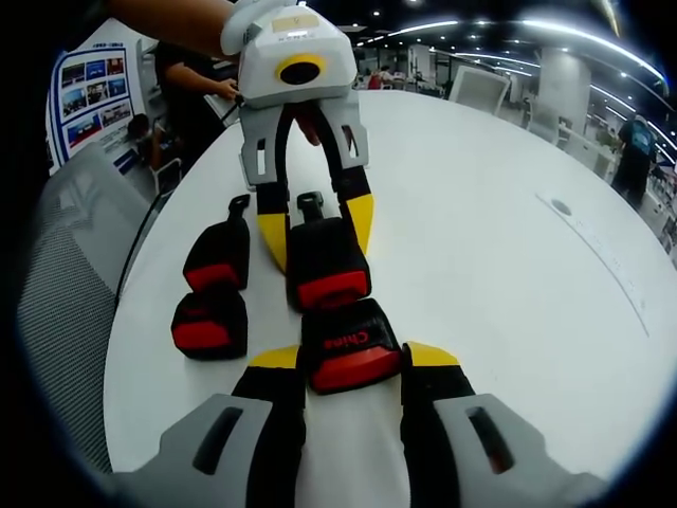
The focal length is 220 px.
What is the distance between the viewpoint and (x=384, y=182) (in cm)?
27.0

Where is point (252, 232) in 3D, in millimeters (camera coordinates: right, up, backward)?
(-93, 19, -214)

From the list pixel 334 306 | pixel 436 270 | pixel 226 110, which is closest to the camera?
pixel 334 306

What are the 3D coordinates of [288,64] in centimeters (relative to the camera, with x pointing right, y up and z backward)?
(-3.3, 11.2, -9.6)

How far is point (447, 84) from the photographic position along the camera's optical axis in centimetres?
384.9

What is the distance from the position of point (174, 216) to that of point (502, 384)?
1.370 ft

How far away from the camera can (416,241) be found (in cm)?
19.0

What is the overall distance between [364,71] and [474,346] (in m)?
6.242

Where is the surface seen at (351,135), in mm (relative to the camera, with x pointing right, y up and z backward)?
(6, 86, -152)

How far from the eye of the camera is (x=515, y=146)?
1.402 ft

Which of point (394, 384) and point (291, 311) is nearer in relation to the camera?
point (394, 384)

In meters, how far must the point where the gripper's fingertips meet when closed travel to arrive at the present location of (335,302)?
0.033

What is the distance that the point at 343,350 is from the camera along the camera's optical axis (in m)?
0.105

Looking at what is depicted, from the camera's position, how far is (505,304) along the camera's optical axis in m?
0.135

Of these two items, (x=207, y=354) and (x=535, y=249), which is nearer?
(x=207, y=354)

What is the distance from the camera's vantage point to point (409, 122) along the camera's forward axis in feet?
1.665

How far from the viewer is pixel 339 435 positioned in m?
0.089

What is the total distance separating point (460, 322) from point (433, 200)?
0.151 metres

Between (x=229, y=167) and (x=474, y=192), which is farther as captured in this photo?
(x=229, y=167)

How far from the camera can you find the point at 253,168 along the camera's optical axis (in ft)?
0.465

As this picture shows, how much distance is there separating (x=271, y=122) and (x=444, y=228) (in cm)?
17.8

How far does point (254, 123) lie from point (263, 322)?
0.464ft

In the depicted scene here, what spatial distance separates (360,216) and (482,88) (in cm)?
141.7

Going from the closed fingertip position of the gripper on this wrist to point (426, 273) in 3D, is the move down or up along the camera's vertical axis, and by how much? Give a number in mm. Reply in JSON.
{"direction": "up", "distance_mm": 44}

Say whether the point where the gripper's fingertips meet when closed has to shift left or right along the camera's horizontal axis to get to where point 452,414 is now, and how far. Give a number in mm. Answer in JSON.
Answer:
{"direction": "right", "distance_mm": 29}

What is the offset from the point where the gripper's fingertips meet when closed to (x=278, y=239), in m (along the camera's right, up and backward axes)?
(-0.051, 0.070, -0.030)

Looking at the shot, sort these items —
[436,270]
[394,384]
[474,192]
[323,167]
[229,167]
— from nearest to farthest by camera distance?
1. [394,384]
2. [436,270]
3. [474,192]
4. [323,167]
5. [229,167]
